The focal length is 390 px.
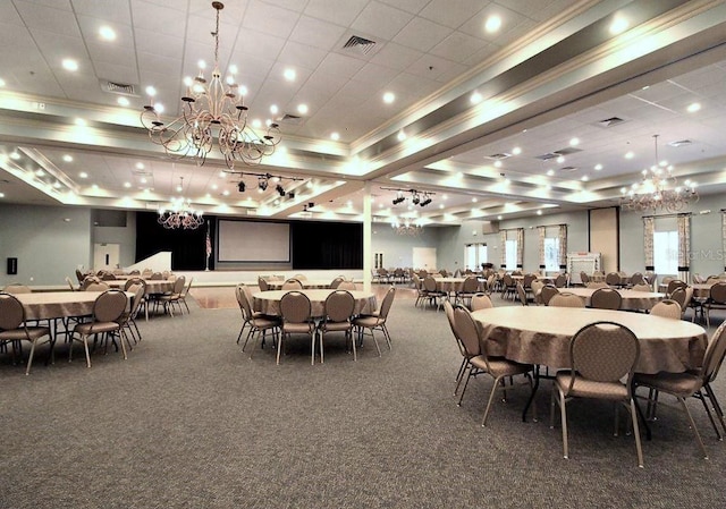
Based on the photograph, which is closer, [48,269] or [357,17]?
[357,17]

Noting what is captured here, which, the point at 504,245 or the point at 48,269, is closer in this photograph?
the point at 48,269

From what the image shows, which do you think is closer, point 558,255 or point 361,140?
point 361,140

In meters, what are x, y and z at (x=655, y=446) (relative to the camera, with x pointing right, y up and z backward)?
(2.18, -1.43, -2.90)

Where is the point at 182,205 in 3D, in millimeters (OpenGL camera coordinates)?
(-7836, 2113, -16844)

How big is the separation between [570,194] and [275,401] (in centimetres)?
1422

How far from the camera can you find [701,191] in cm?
1241

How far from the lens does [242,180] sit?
536 inches

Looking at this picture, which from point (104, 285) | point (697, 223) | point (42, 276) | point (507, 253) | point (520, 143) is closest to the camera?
point (104, 285)

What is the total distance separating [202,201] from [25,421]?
1633 centimetres

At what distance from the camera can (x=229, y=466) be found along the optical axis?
2596 millimetres

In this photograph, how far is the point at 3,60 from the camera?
18.3 feet

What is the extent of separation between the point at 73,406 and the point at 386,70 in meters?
5.73

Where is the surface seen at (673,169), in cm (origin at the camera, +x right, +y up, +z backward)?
(925, 254, -1159)

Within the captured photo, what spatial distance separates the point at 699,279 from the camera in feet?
35.4

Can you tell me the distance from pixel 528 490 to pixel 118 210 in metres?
21.2

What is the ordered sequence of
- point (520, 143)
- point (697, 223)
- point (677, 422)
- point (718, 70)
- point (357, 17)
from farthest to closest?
point (697, 223)
point (520, 143)
point (718, 70)
point (357, 17)
point (677, 422)

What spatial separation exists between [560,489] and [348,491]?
1.29 m

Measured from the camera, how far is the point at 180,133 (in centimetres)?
820

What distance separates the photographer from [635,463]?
8.71 ft

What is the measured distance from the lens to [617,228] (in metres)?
15.6

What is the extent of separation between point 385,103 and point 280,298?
4186 millimetres

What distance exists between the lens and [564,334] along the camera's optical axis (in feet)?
9.88
